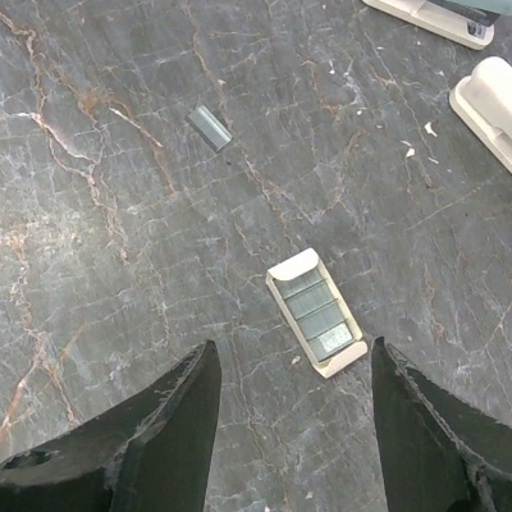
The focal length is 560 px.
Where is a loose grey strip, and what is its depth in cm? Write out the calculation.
Position in the image: (210, 127)
Opposite edges: (194, 110), (226, 145)
Span in pixels = sqrt((226 - 194)^2 + (145 - 110)^2) = 47 px
Real span: about 2.7 cm
Distance = focal length * real span / span in pixels = 560 * 2.7 / 47 = 32.2 cm
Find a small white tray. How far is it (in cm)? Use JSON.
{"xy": [318, 311], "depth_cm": 30.4}
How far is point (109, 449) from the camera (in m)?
0.078
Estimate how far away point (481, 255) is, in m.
0.365
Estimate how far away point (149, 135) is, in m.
0.306
